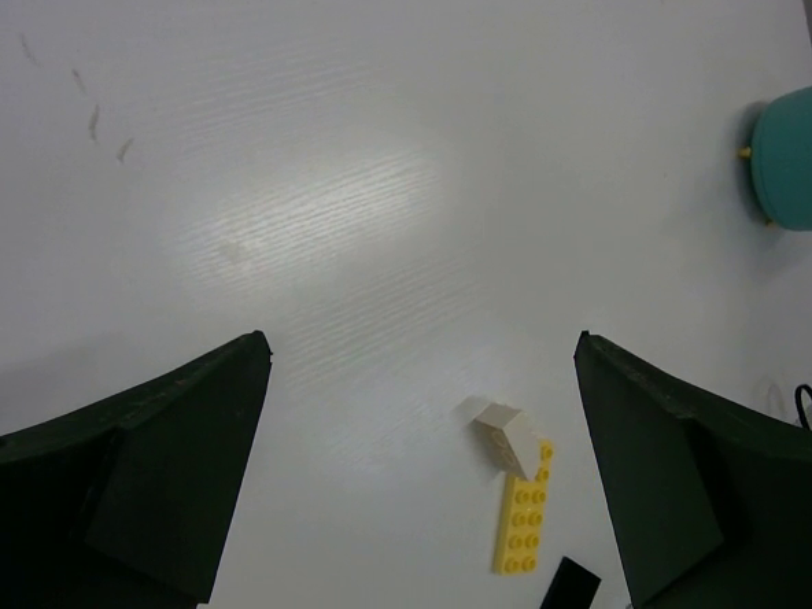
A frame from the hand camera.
Input: Would you say the yellow brick is less than 0.59 metres from the gripper's fingertips? (yes/no)
Output: Yes
